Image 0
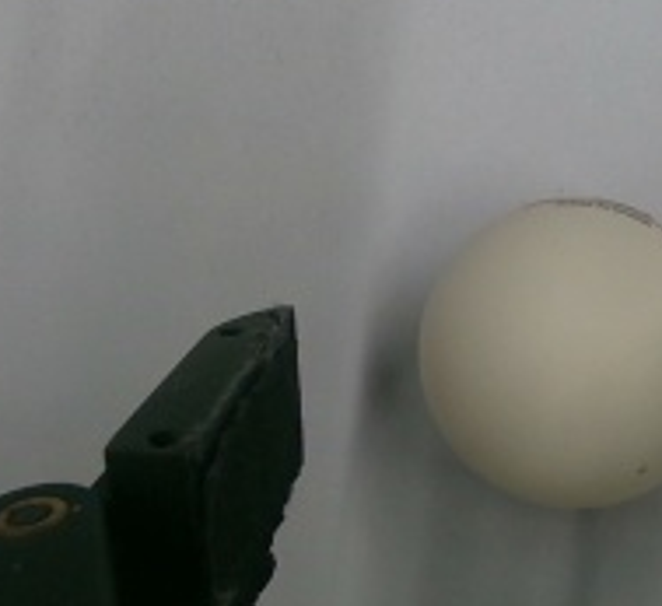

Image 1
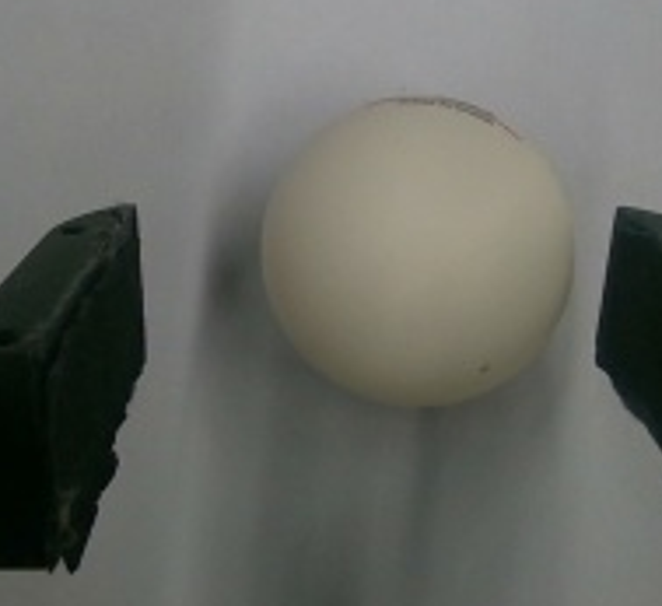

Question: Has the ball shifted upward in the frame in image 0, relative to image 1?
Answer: no

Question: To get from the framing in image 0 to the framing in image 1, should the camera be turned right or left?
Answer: right

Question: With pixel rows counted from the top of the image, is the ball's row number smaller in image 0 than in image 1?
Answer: no

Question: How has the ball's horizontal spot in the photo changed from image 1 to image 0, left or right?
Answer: right

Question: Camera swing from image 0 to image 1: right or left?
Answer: right

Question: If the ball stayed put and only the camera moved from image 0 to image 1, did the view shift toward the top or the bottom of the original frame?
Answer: the bottom

